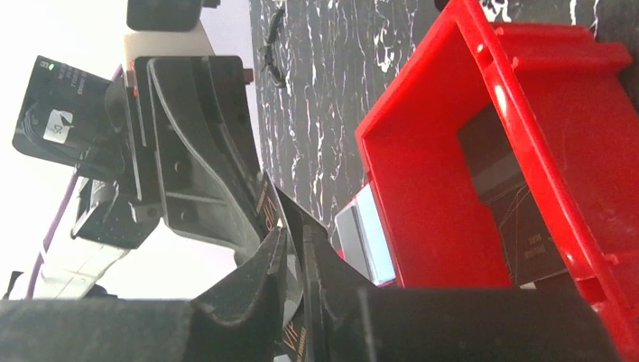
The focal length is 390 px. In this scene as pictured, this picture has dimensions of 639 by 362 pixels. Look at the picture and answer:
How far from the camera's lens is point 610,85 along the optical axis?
17.4cm

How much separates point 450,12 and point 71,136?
25.2 centimetres

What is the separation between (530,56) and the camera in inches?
5.92

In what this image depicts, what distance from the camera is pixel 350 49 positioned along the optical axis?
43.0 cm

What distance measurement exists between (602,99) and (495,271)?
0.380 feet

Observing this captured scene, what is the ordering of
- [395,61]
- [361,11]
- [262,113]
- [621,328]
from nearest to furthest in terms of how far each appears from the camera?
[621,328], [395,61], [361,11], [262,113]

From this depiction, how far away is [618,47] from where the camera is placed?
17.4 cm

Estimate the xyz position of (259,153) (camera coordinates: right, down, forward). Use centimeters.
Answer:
(-14.3, -6.4, 91.8)

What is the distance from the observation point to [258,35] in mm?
828

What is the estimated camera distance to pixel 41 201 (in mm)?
797

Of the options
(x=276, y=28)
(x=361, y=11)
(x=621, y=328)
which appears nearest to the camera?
(x=621, y=328)

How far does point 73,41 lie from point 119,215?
68.4 centimetres

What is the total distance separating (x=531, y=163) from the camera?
0.452 ft

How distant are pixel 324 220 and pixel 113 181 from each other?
310 mm

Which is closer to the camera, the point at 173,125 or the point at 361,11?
the point at 173,125

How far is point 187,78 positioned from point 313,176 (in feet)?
1.241

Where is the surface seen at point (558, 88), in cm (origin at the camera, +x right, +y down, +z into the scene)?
(9.3, -3.6, 15.7)

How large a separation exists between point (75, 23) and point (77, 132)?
70.6 cm

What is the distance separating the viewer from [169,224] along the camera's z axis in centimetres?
22.2

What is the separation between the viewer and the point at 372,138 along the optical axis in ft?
0.825

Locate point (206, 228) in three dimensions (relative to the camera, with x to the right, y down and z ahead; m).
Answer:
(-0.064, 0.027, 0.218)

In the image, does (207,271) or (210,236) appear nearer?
(210,236)

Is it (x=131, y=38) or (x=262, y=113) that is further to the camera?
(x=262, y=113)
